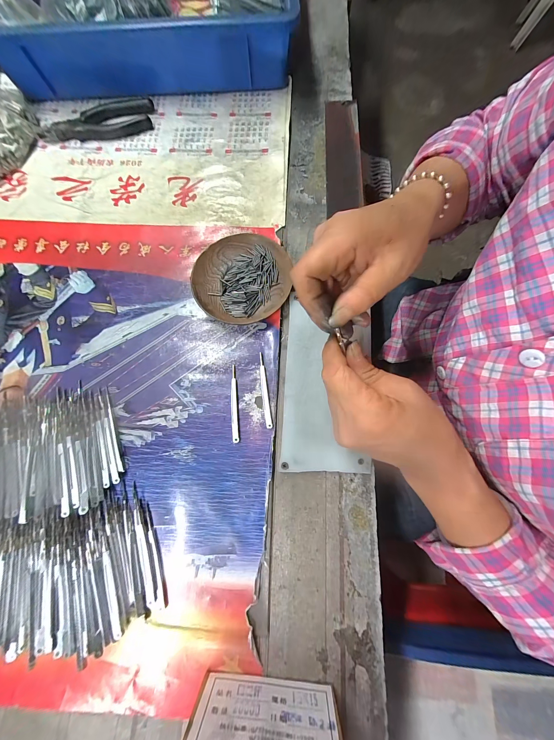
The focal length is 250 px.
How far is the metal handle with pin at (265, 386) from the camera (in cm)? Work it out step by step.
Edges: (260, 353), (270, 429)
True size across the view: about 8.5 cm
Size in pixels = sqrt((270 - 260)^2 + (429 - 353)^2) = 77 px
Depth = focal length * true size / size in pixels = 250 * 8.5 / 77 = 27.6 cm
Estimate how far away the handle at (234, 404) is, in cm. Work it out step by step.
Edges: (232, 365), (236, 443)
True size across the view: about 8.7 cm
Size in pixels = sqrt((236 - 232)^2 + (443 - 365)^2) = 78 px
Depth = focal length * true size / size in pixels = 250 * 8.7 / 78 = 27.9 cm
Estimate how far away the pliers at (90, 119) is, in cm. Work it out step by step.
Edges: (39, 134), (155, 111)
True size across the view: about 17.4 cm
Size in pixels = sqrt((155 - 39)^2 + (134 - 111)^2) = 118 px
Depth = focal length * true size / size in pixels = 250 * 17.4 / 118 = 36.9 cm
